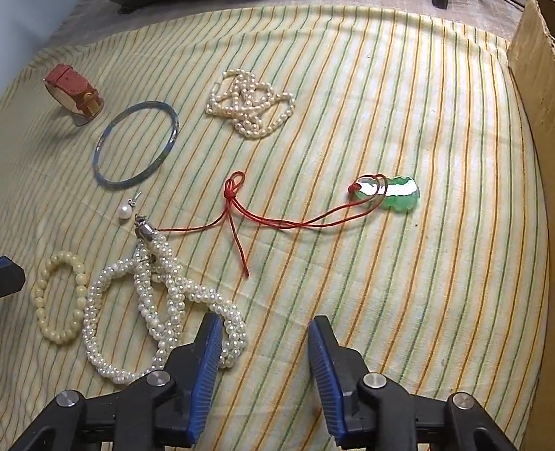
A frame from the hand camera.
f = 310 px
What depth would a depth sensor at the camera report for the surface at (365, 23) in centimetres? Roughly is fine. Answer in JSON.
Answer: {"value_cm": 18}
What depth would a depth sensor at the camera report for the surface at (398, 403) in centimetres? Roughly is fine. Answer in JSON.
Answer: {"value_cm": 6}
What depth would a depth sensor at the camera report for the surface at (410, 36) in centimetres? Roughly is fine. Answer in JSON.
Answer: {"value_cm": 17}
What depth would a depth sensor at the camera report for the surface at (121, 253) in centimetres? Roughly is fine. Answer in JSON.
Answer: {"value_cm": 16}
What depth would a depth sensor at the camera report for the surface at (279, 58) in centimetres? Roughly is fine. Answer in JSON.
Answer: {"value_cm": 18}
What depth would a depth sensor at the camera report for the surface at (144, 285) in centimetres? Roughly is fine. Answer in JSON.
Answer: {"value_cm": 14}
